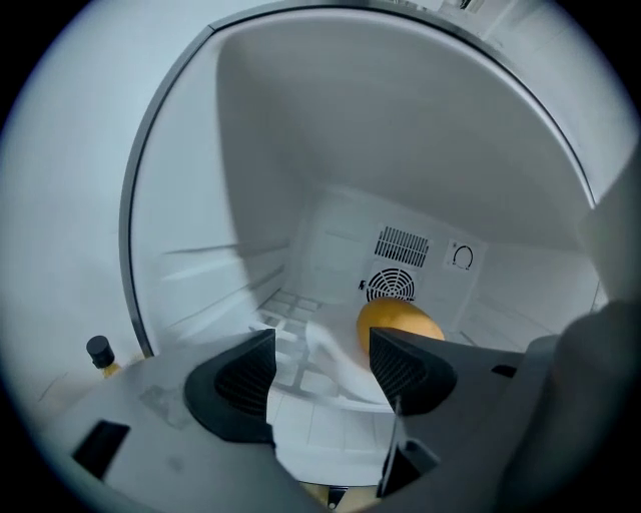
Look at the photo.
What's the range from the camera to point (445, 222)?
20.2 cm.

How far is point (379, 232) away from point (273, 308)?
18.3 cm.

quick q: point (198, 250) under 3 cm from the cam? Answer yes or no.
No.

